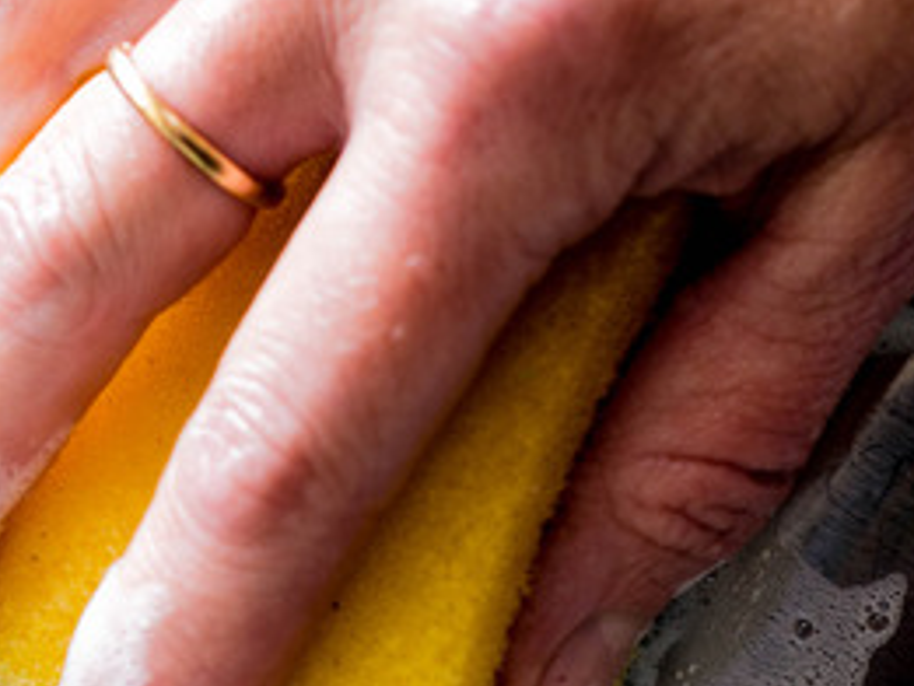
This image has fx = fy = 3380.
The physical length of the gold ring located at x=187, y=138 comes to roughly 0.02 metres.
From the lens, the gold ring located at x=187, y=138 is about 0.34 metres away.
